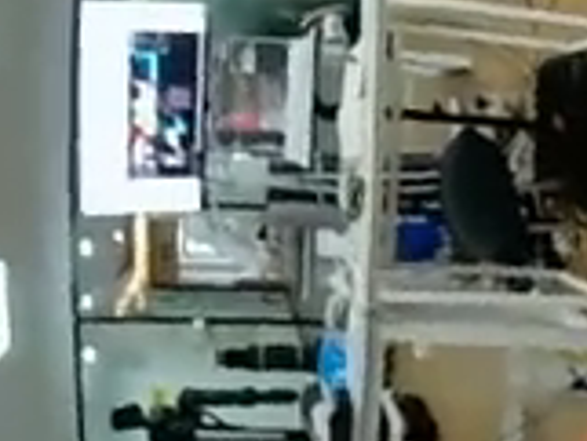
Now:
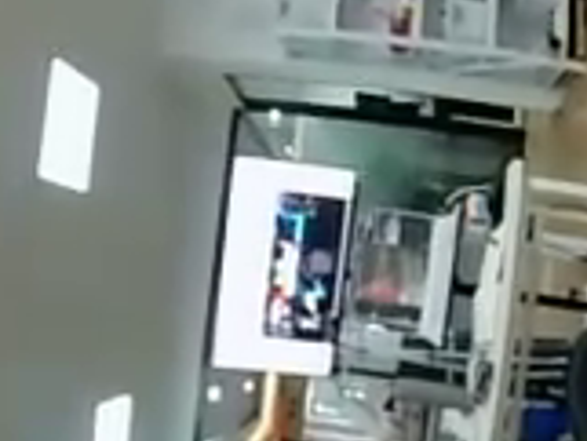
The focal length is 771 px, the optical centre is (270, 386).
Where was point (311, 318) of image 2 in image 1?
[175, 155]
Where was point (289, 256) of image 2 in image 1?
[146, 96]
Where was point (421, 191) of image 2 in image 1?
[274, 19]
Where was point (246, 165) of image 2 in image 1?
[93, 10]
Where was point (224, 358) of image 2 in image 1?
[91, 207]
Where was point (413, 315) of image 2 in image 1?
[277, 140]
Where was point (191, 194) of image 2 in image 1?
[40, 49]
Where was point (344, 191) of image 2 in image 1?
[195, 24]
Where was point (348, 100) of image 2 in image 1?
out of view
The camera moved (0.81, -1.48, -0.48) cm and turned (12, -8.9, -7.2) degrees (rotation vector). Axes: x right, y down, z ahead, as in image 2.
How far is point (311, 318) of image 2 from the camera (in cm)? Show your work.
Match in image 1: (175, 155)
Lens distortion: too large to triangulate
Estimated depth: about 221.8 cm
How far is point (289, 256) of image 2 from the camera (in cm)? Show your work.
Match in image 1: (146, 96)
Lens distortion: too large to triangulate
Estimated depth: about 217.2 cm
